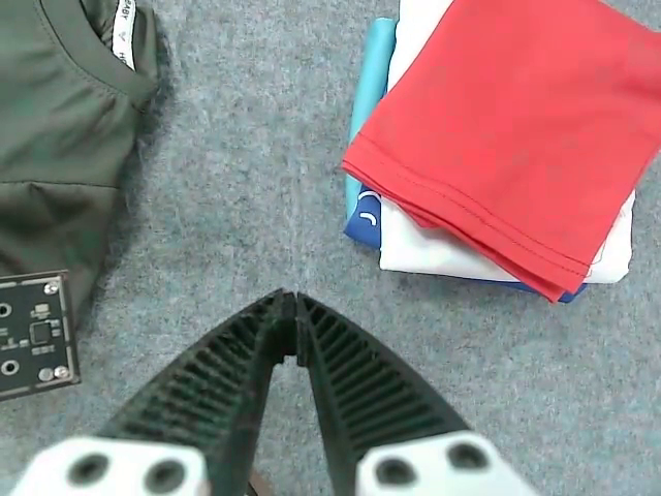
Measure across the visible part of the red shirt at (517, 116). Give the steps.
Real size ≈ 14.0 cm
Opposite edges: (417, 58), (635, 184)
Size in pixels = √((635 − 417)² + (184 − 58)²) = 252 px
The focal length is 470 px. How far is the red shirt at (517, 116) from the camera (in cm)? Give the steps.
Distance from the camera = focal length × real size ÷ size in pixels = 470 × 14.0 ÷ 252 = 26.1 cm
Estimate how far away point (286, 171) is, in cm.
30.2
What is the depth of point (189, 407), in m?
0.089
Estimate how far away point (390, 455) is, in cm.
7.5
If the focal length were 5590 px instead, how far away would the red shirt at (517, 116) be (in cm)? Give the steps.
Distance from the camera = focal length × real size ÷ size in pixels = 5590 × 14.0 ÷ 252 = 310.6 cm
